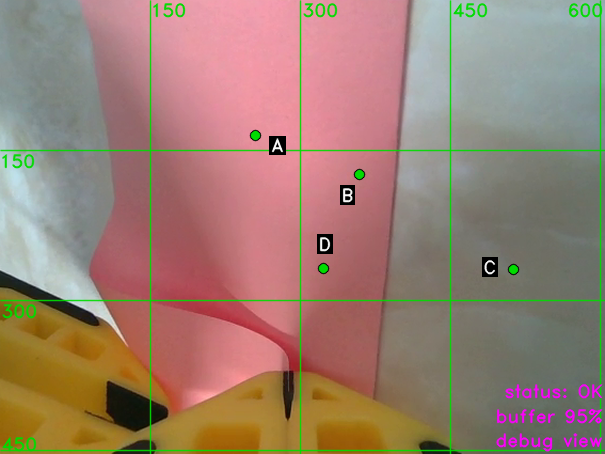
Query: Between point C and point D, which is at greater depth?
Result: point D
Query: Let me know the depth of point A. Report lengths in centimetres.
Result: ~9cm
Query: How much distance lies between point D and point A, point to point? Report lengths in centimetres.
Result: ~3cm
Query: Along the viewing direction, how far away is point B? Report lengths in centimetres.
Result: ~8cm
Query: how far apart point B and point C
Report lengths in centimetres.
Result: ~3cm
